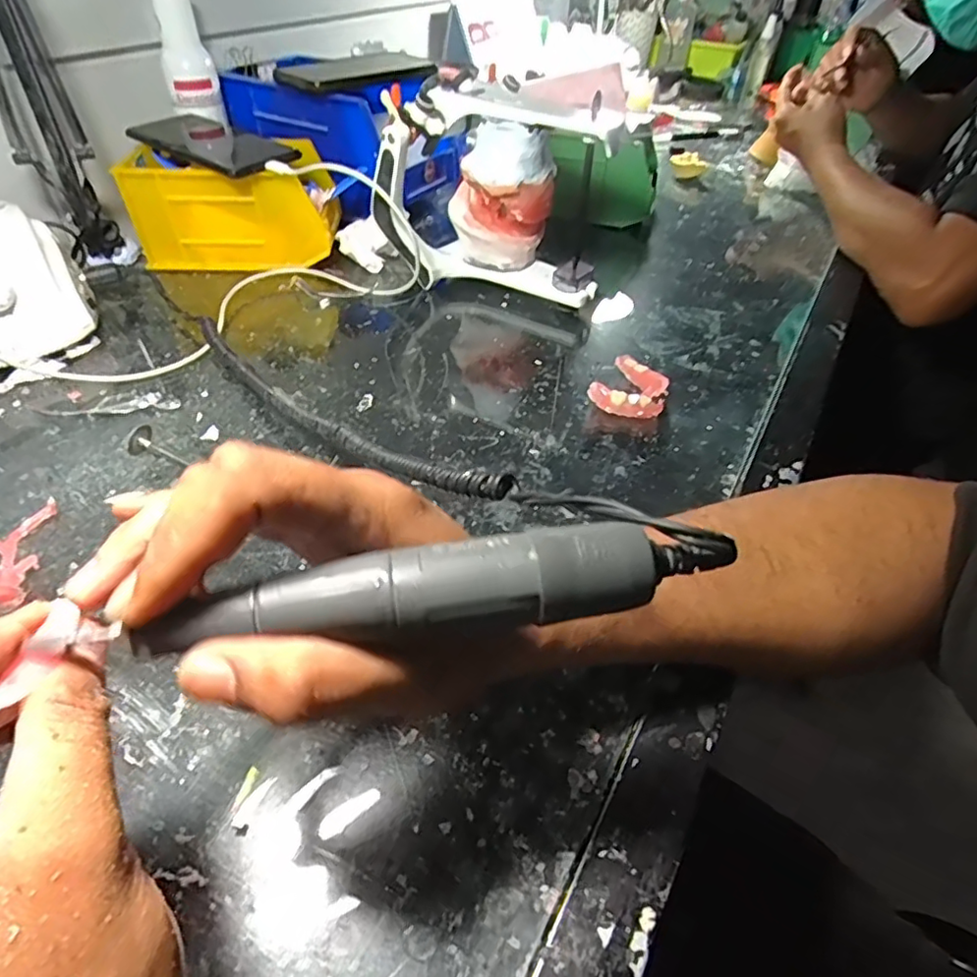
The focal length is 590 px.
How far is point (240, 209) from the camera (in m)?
0.521
